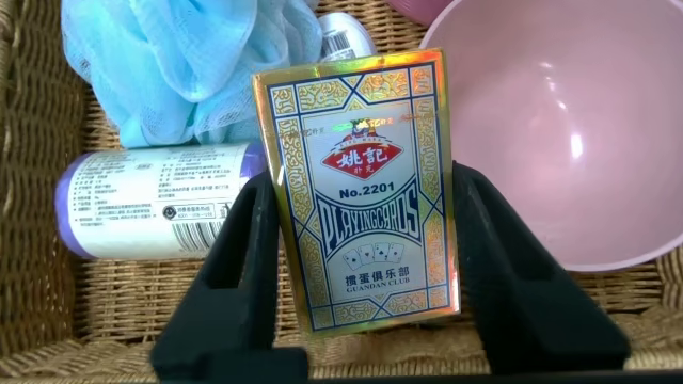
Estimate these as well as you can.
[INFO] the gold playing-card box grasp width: 55 mm
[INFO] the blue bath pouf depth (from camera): 151 mm
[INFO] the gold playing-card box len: 90 mm
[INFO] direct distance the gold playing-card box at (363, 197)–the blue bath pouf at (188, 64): 103 mm
